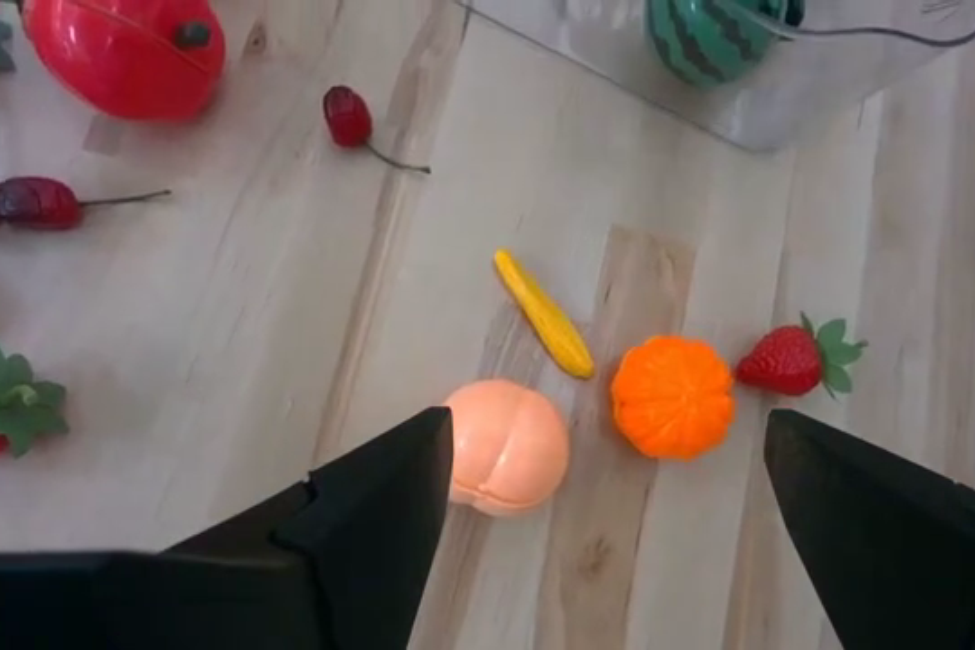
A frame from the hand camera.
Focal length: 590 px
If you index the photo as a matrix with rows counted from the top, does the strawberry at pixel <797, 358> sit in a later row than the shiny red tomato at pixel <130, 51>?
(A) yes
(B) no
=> (A)
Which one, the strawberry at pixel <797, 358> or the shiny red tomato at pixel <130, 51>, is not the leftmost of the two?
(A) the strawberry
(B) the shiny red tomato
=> (A)
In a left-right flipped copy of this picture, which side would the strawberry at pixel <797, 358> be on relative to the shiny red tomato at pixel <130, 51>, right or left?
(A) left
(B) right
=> (A)
